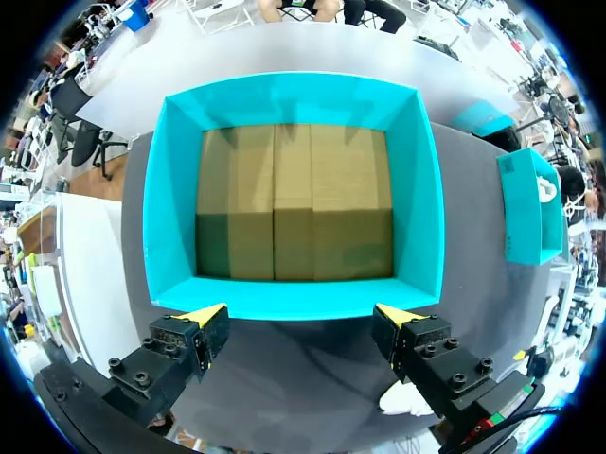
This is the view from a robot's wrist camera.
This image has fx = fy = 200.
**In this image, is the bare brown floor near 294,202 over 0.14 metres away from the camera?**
Yep.

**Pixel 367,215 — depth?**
Its depth is about 0.333 metres.

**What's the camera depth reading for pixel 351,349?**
Roughly 0.340 metres from the viewpoint.

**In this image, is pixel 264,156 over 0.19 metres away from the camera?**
Yep.

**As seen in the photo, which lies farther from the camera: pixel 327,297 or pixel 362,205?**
Pixel 362,205 is deeper.

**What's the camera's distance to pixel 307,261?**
Somewhere near 0.332 metres.

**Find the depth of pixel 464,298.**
It's about 0.342 metres away.

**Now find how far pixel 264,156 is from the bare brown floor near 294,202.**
approx 0.099 metres

